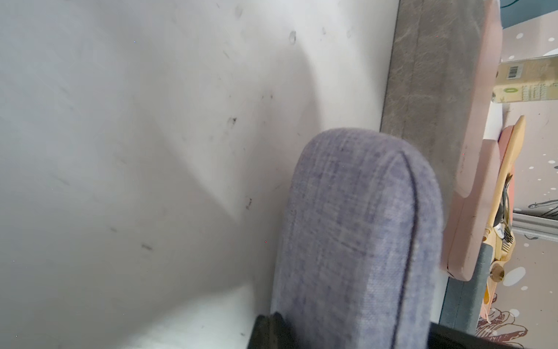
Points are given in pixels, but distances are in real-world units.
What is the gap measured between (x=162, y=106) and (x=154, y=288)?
2.26 inches

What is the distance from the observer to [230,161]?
0.315 ft

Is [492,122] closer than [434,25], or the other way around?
[434,25]

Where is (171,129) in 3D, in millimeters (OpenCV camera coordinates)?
(-35, -14, 80)

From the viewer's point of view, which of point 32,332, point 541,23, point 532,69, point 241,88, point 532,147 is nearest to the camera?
point 32,332

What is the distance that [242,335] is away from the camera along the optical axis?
0.367 ft

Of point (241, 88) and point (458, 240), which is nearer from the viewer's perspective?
point (241, 88)

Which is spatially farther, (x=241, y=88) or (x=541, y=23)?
(x=541, y=23)

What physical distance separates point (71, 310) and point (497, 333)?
3.017ft

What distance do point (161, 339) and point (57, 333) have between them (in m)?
0.032

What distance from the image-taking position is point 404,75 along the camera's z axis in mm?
165

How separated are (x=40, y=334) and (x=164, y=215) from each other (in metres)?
0.042

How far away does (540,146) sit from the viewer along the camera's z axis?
22.25 inches

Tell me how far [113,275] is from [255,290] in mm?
61

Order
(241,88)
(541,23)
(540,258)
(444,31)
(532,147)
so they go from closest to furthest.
(241,88), (444,31), (541,23), (532,147), (540,258)

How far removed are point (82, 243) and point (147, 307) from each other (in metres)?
0.030

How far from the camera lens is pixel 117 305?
7.5cm

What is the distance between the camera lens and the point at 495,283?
0.645 m

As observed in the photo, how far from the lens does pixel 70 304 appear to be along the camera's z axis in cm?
6.7

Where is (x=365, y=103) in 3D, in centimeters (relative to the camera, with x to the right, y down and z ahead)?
(5.3, -4.1, 15.9)

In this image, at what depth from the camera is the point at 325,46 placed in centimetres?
12.6

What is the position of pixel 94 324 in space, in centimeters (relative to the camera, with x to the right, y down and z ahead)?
(-5.6, 4.3, 7.1)

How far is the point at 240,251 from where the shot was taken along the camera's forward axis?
4.15 inches
